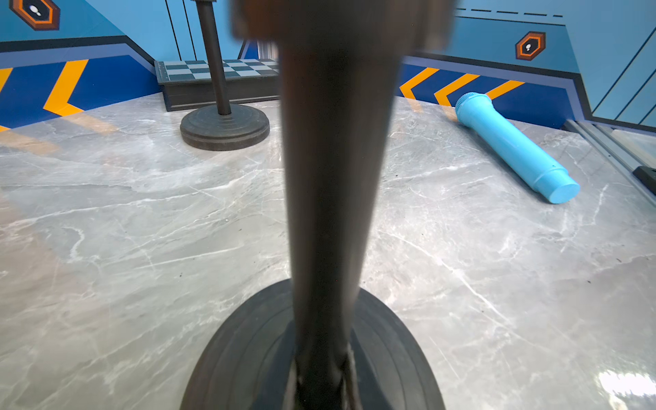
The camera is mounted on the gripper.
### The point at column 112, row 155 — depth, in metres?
approximately 0.252 metres

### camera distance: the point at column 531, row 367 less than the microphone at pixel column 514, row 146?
yes

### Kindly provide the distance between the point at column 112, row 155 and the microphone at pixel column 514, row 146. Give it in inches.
approximately 18.5 inches

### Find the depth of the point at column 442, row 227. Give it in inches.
approximately 8.0 inches

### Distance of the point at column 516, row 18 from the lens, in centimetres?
approximately 43.4 centimetres

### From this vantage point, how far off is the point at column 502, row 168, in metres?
approximately 0.292 metres

